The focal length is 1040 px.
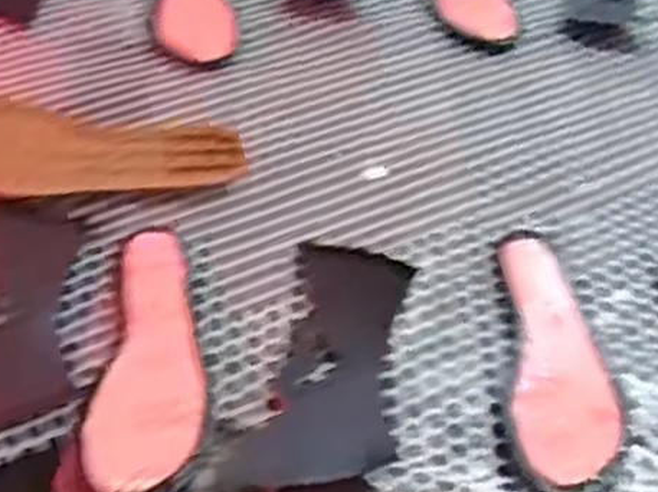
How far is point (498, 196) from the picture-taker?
31.64 inches

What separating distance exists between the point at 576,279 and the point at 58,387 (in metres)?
0.37

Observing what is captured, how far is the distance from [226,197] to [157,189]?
5.2cm

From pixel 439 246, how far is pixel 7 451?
0.33 metres

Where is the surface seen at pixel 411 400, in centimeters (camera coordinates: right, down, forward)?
(5.2, 9.8, 65.9)

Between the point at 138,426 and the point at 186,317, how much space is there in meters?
0.09

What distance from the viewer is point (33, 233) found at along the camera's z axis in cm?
75.6

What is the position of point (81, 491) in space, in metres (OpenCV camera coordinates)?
(-0.142, 0.141, 0.601)

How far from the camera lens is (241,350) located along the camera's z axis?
0.69 m

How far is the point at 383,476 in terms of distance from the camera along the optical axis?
23.97 inches

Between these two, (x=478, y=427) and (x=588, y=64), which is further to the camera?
(x=588, y=64)

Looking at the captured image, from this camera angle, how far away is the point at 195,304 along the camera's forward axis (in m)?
0.71

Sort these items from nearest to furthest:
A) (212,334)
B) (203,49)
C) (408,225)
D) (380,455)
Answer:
(380,455)
(212,334)
(408,225)
(203,49)

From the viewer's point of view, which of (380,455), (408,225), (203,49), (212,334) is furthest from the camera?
(203,49)

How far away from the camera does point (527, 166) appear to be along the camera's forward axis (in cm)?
83.3

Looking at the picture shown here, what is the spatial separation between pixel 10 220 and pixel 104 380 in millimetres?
172

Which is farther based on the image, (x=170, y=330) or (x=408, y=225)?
(x=408, y=225)

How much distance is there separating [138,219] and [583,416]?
1.147 ft

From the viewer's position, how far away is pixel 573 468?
606mm

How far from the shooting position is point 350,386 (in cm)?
66.7

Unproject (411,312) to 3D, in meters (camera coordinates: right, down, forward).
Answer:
(0.056, 0.046, 0.713)

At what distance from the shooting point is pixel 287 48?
92.7 centimetres

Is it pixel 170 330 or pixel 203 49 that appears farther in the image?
pixel 203 49
